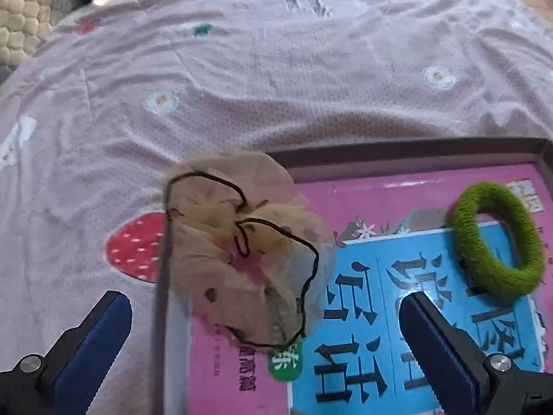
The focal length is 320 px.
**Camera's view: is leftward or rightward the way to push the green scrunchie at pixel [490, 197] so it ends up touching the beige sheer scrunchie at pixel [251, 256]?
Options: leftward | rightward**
leftward

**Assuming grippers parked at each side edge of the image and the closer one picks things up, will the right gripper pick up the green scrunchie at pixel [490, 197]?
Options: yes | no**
yes

